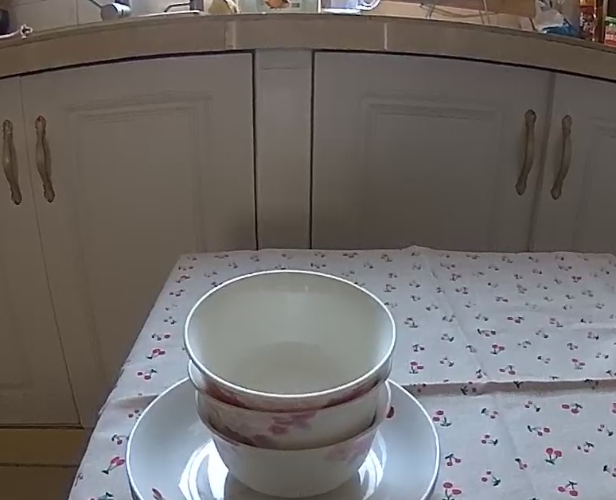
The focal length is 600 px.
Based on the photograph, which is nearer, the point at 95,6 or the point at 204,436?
the point at 204,436

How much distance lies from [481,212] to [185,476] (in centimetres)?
74.7

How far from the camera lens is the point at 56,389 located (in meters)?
1.033

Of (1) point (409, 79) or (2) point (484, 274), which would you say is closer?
(2) point (484, 274)

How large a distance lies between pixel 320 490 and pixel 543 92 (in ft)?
2.579

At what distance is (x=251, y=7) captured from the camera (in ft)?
3.918

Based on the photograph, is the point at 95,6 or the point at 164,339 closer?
the point at 164,339

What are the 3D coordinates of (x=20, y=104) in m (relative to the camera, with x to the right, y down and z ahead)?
(-0.446, -0.246, 0.840)

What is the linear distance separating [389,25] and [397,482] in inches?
25.94

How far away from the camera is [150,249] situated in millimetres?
942

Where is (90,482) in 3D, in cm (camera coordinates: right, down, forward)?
(-14.3, 14.6, 34.6)

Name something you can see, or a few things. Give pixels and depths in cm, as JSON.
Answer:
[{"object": "crowded counter", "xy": [407, 27], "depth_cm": 79.1}]

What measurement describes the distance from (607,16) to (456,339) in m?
1.055

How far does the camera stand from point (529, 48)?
2.636 feet

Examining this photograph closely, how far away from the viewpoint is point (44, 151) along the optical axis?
2.862 ft

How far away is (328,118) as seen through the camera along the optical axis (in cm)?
88.3

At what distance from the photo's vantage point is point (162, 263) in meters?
0.954

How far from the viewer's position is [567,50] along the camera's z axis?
31.50 inches
